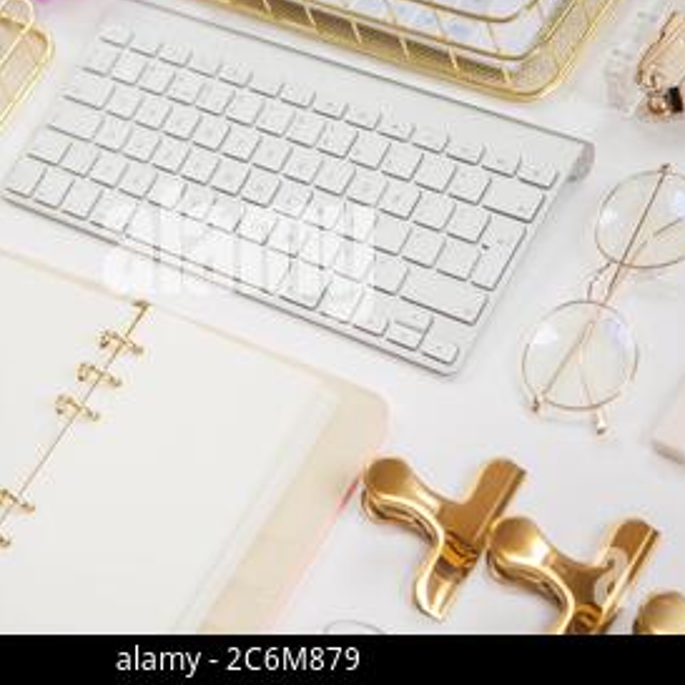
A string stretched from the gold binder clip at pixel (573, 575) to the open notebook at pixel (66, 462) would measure 9.4 in.
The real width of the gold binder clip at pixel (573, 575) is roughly 2.5 in.
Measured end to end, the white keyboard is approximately 9.5 in.
